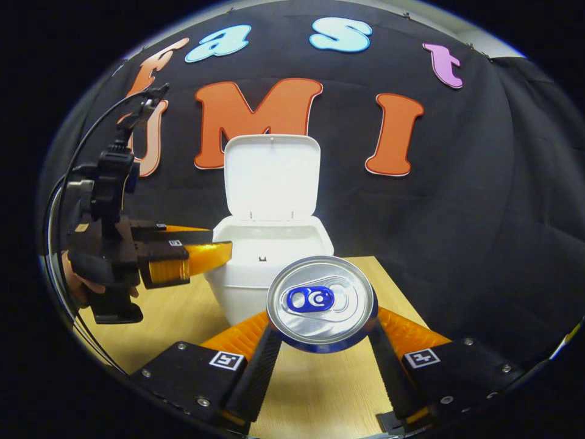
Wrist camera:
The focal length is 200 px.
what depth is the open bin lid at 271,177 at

0.391 m

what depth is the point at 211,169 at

0.536 m

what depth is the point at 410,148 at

0.475 m

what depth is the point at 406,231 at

0.635 m

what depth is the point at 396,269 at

0.700 m

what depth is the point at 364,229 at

0.641 m

